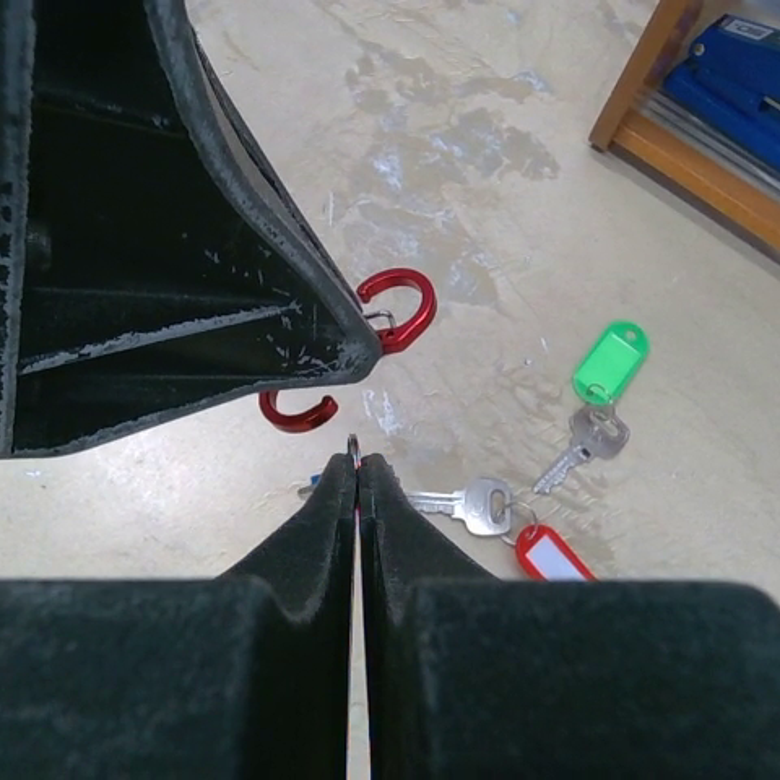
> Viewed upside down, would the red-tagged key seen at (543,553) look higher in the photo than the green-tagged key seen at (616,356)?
yes
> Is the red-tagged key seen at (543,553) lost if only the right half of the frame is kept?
no
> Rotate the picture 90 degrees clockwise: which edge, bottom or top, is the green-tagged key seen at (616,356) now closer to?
bottom
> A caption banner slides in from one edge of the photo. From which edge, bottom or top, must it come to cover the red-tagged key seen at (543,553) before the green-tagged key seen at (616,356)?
bottom
